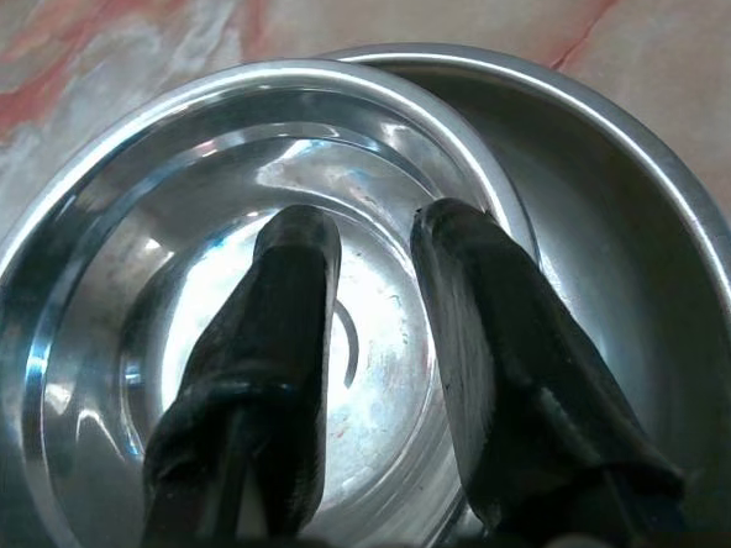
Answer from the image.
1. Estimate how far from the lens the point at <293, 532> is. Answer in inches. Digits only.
2.6
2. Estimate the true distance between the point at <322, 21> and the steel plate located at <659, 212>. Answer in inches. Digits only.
6.5
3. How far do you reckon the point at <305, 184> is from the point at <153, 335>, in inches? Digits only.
2.7
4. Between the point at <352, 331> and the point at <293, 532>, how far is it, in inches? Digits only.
3.0
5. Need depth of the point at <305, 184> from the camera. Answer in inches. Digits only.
5.8
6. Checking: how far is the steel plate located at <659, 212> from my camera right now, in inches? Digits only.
4.2
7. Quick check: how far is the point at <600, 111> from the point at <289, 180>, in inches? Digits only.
3.3
